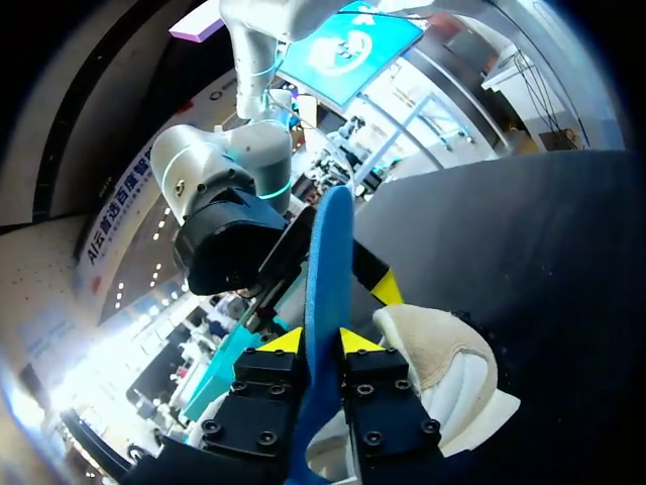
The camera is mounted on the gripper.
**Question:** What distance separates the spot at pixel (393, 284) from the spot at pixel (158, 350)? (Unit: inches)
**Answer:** Roughly 241.8 in.

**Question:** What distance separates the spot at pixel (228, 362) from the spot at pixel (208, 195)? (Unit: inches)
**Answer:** Roughly 15.0 in.

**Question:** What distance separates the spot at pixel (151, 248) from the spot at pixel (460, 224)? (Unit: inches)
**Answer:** Roughly 288.8 in.

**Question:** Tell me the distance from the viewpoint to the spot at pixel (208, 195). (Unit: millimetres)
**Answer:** About 178 mm.

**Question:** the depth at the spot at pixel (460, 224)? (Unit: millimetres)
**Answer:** Approximately 265 mm.

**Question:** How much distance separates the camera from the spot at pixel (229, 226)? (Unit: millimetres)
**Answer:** 119 mm.

